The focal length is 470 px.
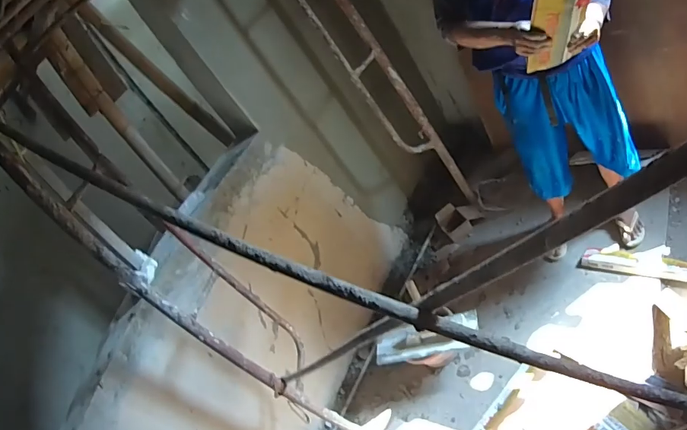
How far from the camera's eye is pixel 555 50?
1.010 m

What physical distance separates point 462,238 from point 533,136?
2.445ft

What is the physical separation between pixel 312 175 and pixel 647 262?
4.334ft

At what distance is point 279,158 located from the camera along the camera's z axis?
174.1cm

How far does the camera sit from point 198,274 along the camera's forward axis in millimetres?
1524

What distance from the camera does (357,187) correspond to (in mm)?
2013

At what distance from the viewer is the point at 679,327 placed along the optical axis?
121.3 cm

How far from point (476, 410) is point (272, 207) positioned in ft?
3.376

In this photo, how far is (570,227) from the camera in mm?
325

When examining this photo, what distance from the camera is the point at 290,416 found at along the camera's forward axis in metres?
1.684

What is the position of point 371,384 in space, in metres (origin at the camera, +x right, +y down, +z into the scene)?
(0.098, 0.696, 1.850)

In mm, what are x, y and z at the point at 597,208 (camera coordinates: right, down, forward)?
(179, -6, 297)

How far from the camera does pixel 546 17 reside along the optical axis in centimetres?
90.7

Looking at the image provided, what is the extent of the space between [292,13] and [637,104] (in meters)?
1.438

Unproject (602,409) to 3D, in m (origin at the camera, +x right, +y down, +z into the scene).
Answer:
(0.786, 0.616, 1.212)

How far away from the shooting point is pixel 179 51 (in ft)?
4.900

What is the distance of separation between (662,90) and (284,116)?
1490mm
